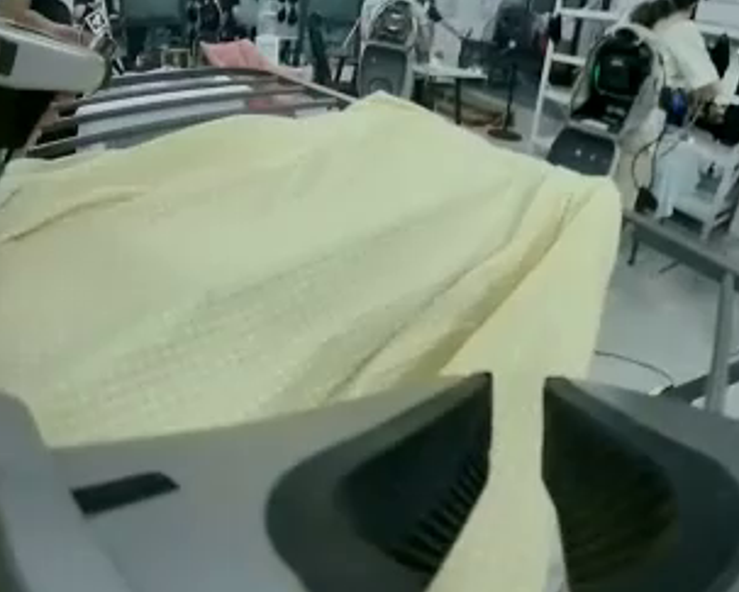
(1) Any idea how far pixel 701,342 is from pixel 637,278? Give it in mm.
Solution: 501 mm
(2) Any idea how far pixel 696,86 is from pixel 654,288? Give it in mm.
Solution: 1046 mm
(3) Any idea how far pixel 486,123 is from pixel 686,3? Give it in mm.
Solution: 3435 mm
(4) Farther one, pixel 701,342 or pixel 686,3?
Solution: Pixel 701,342
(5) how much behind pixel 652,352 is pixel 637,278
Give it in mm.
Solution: 359 mm
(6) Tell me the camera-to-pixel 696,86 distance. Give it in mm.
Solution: 815 mm
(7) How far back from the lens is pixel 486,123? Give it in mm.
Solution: 4023 mm
